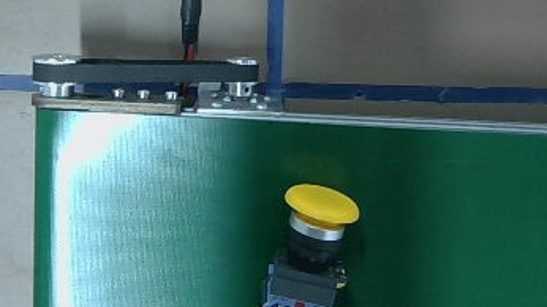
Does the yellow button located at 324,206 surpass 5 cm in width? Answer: No
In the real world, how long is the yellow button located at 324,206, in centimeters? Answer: 3.9 cm
